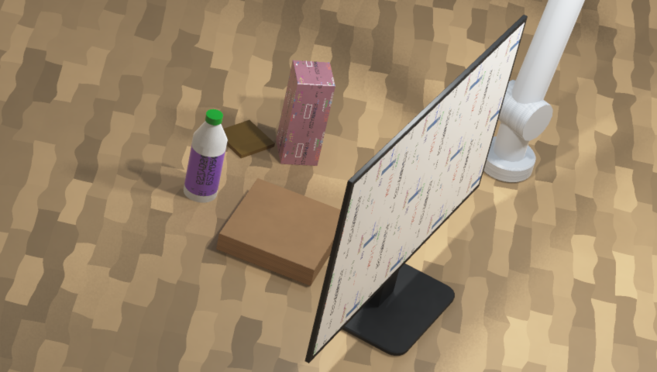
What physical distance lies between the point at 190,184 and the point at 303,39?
58.6 centimetres

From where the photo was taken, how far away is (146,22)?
4390 mm

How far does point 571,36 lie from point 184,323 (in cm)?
128.1

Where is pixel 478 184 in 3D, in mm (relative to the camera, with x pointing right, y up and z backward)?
(269, 3, -4018)

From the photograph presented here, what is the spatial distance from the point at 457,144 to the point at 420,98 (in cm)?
59.1

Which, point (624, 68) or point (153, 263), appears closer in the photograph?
point (153, 263)

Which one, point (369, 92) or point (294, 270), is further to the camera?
point (369, 92)

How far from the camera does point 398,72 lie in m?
4.413

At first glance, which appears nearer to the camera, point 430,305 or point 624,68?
point 430,305

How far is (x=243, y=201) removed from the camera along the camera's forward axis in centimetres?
395.3

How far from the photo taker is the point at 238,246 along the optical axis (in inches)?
152.55

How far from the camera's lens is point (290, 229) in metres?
3.916

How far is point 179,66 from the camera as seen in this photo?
429.7 cm

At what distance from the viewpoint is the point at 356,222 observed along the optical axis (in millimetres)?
3467

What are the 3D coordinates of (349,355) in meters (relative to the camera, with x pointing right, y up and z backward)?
(0.034, -0.284, -3.746)

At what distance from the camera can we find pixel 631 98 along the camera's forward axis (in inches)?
176.77

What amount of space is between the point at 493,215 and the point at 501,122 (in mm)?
182
